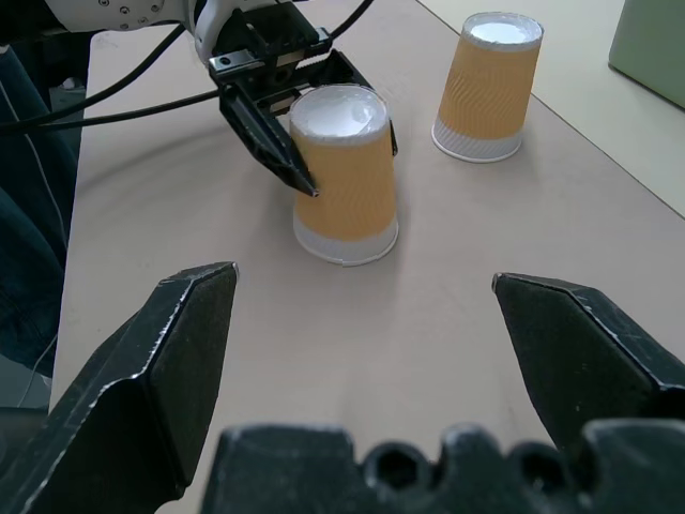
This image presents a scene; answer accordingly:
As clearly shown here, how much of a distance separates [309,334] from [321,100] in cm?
12.5

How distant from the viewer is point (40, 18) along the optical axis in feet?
0.820

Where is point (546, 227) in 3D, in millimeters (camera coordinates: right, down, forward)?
(135, -18, 273)

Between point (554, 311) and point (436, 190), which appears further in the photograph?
point (436, 190)

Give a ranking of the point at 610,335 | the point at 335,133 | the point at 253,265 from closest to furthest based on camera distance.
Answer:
the point at 610,335 < the point at 335,133 < the point at 253,265

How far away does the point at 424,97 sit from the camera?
0.381 meters

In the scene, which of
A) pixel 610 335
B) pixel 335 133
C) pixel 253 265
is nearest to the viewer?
pixel 610 335

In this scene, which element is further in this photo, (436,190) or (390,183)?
(436,190)

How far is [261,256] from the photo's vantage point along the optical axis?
0.858 ft

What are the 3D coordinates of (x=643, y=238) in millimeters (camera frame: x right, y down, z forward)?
(194, -11, 265)

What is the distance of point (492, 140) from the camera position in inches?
12.24

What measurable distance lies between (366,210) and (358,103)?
0.189 ft

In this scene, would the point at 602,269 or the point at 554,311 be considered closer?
the point at 554,311

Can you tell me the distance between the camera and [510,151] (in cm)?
32.2

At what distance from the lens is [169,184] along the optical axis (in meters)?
0.308

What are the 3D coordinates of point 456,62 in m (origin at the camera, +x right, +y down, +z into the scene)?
(0.085, -0.137, 0.299)

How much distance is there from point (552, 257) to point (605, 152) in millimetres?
129

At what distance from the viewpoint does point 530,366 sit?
88 millimetres

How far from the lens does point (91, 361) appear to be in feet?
0.198

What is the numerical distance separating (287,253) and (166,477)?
0.200 m

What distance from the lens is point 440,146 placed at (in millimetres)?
331

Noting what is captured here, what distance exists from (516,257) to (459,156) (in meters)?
0.101
